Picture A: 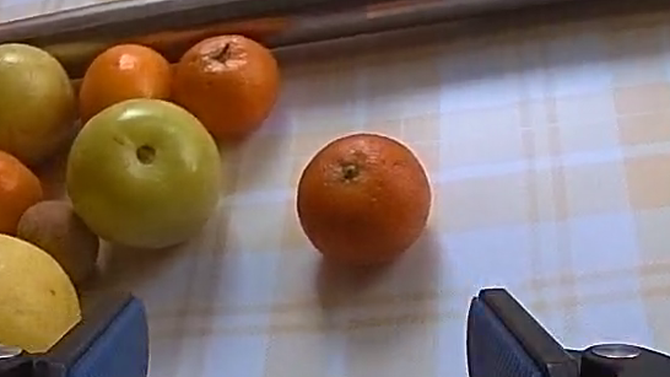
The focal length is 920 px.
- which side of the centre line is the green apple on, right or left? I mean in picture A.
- left
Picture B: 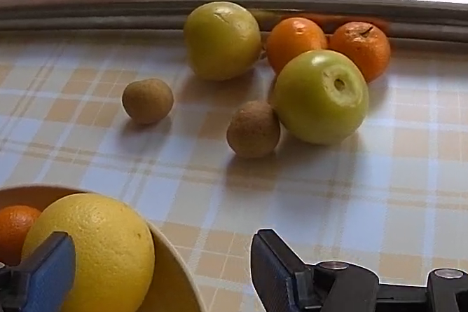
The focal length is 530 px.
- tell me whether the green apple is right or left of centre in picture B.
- right
